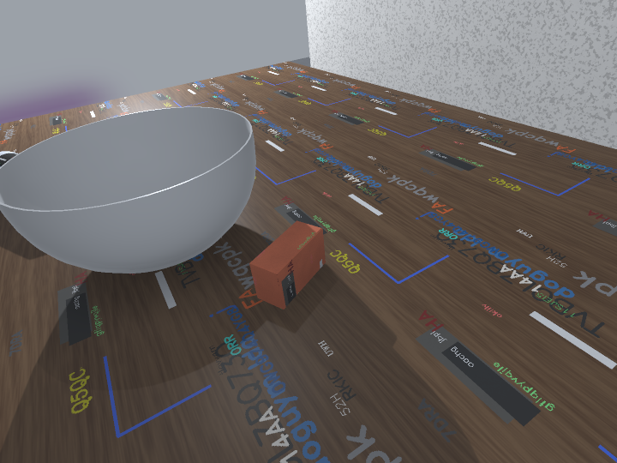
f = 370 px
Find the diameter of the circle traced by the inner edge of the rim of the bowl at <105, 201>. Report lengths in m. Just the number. 0.176
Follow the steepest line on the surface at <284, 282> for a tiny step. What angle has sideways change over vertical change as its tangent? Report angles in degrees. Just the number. 0
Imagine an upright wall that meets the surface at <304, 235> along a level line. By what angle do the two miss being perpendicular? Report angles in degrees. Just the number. 0
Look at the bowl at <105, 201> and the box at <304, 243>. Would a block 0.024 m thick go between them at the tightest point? yes
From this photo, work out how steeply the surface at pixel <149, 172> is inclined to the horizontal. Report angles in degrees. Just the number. 57
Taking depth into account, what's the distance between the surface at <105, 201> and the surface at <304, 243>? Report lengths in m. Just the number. 0.207
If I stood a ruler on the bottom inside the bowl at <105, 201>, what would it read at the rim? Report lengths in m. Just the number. 0.079
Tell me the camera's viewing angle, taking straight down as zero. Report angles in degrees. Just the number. 55
